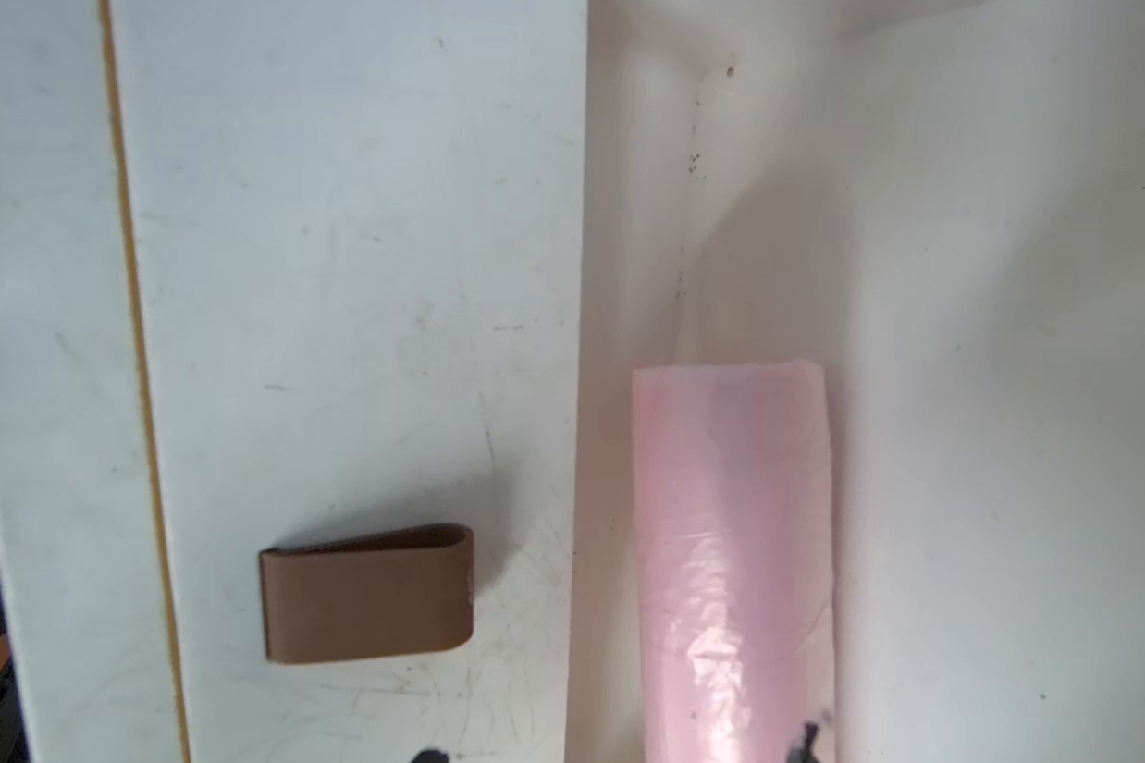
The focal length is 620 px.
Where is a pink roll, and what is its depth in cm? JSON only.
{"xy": [731, 425], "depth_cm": 14.3}
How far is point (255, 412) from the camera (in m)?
0.105
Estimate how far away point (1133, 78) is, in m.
0.108
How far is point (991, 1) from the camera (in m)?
0.123
